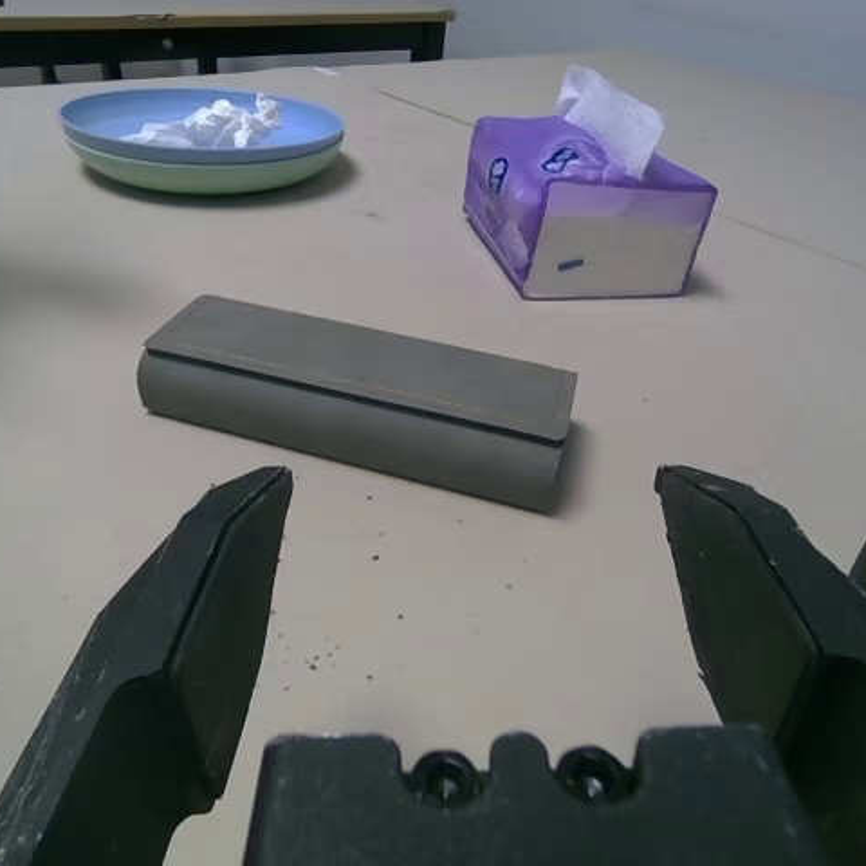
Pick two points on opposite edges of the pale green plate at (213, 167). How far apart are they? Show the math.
Actual span ≈ 14.7 cm
Edges: (88, 166), (323, 169)
Apparent span = √((323 − 88)² + (169 − 166)²) = 235 px
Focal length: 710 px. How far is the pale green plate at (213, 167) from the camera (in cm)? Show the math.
Depth = focal length × actual span ÷ apparent span = 710 × 14.7 ÷ 235 = 44.4 cm
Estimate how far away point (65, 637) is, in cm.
17.9
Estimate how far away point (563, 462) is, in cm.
25.9
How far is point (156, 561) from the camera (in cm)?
9.3
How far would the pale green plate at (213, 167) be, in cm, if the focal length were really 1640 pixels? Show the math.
Depth = focal length × actual span ÷ apparent span = 1640 × 14.7 ÷ 235 = 102.6 cm
